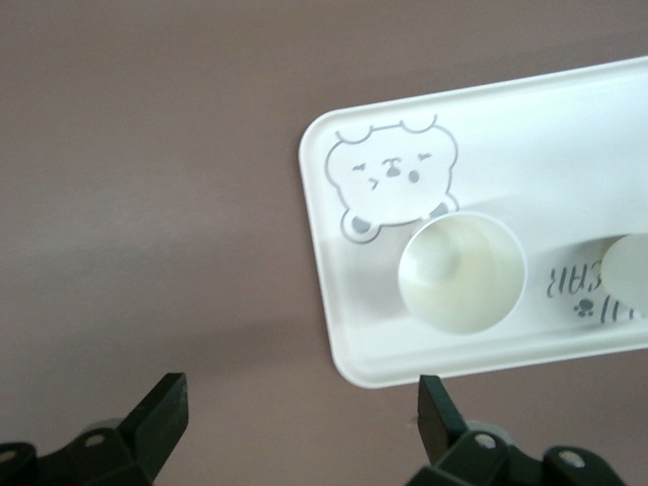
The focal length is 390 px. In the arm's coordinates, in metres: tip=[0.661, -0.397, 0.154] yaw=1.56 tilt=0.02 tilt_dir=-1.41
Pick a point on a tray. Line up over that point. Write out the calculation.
Tray: pixel (541, 152)
Spot straight below the gripper: (319, 305)
Offset right in the image ≈ 0.176 m
Offset up in the image ≈ 0.120 m
Image right, in the arm's axes = (cos(yaw), sin(yaw)) = (cos(1.56), sin(1.56)) = (0.011, 1.000)
Image up, in the arm's axes = (-sin(yaw), cos(yaw)) = (-1.000, 0.011)
Move = offset right × image right + offset up × image up = 0.176 × (0.011, 1.000) + 0.120 × (-1.000, 0.011) = (-0.118, 0.177) m
New position = tip + move = (0.661, -0.397) + (-0.118, 0.177) = (0.543, -0.220) m
Length of the move = √((-0.118)² + 0.177²) = 0.213 m
Lined up before the move (within 0.02 m)? 0.213 ≥ 0.02, so no
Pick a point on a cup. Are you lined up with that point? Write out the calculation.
Cup: pixel (462, 267)
Spot straight below the gripper: (319, 305)
Offset right in the image ≈ 0.117 m
Offset up in the image ≈ 0.029 m
Image right, in the arm's axes = (cos(yaw), sin(yaw)) = (cos(1.56), sin(1.56)) = (0.011, 1.000)
Image up, in the arm's axes = (-sin(yaw), cos(yaw)) = (-1.000, 0.011)
Move = offset right × image right + offset up × image up = 0.117 × (0.011, 1.000) + 0.029 × (-1.000, 0.011) = (-0.028, 0.117) m
New position = tip + move = (0.661, -0.397) + (-0.028, 0.117) = (0.633, -0.280) m
Length of the move = √((-0.028)² + 0.117²) = 0.120 m
Lined up (within 0.02 m)? 0.120 ≥ 0.02, so no
